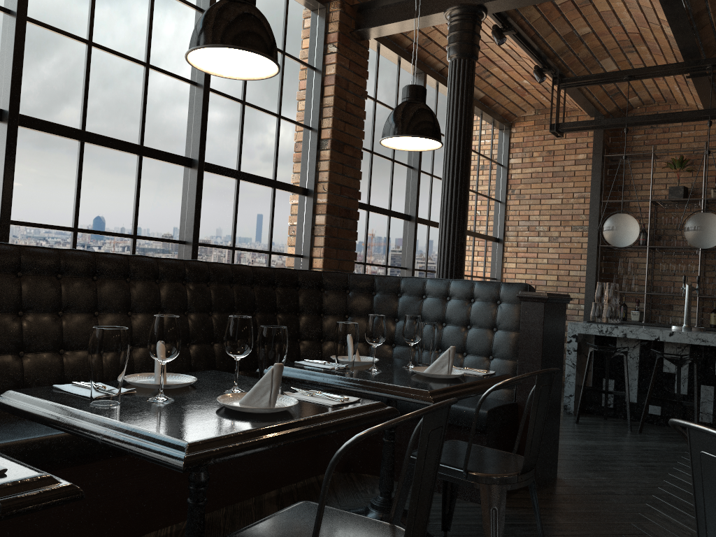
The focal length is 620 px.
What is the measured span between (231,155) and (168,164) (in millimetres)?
562

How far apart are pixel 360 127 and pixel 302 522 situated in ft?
13.8

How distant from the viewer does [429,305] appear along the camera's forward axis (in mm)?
4133

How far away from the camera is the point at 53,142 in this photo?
3.40 meters

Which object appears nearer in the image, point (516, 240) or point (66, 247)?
point (66, 247)

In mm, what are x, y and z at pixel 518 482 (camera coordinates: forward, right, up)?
(2325, 602, -804)

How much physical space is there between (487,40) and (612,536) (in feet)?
16.0

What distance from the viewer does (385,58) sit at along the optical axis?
6.10m

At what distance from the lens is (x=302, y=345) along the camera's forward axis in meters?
4.10

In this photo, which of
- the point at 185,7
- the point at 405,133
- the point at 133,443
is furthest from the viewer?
the point at 185,7

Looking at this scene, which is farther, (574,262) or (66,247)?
(574,262)

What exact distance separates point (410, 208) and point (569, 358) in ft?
7.21

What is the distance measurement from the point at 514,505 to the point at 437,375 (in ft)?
4.04

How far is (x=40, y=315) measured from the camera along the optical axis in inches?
109

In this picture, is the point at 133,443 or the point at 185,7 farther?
the point at 185,7

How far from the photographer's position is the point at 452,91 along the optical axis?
183 inches

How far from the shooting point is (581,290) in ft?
26.1

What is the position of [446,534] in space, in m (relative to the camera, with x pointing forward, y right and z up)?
(2.83, 0.40, -1.22)

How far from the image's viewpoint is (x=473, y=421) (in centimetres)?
227

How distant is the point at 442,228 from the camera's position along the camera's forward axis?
15.2ft

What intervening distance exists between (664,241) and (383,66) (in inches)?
163

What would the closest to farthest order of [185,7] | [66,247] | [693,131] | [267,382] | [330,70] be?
1. [267,382]
2. [66,247]
3. [185,7]
4. [330,70]
5. [693,131]

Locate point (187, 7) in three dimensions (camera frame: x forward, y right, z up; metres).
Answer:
(4.11, -1.13, 1.73)
